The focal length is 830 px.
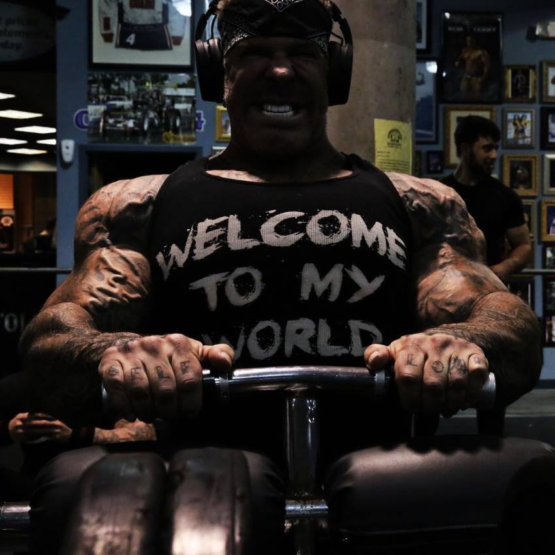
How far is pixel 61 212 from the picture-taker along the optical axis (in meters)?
4.59

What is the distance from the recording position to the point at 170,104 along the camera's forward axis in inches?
182

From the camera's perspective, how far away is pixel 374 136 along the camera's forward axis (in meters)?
2.38

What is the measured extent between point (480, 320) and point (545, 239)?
419 centimetres

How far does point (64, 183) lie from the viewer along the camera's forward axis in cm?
462

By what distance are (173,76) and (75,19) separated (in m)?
0.62

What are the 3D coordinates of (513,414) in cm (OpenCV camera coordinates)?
(122, 70, 427)

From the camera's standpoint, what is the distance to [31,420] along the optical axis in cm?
222

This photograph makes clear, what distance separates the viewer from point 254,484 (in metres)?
0.92

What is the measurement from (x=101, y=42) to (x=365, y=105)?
2.63 meters

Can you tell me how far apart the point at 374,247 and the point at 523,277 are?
118 inches

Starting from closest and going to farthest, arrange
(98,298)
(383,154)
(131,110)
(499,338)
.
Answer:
(499,338), (98,298), (383,154), (131,110)

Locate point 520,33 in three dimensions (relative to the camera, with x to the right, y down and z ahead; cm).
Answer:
(153, -153, 522)

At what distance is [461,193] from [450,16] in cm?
211

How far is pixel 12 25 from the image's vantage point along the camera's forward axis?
183 inches

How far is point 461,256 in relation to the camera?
1560 millimetres

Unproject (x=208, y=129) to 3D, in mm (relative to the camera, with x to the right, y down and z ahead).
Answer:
(-385, -826, 4637)

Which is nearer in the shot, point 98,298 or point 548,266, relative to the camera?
point 98,298

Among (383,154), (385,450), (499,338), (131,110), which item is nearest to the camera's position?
(385,450)

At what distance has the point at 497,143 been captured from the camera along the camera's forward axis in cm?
371

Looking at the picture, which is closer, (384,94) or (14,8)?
(384,94)

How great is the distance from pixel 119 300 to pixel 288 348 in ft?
1.06

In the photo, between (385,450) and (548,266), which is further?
(548,266)
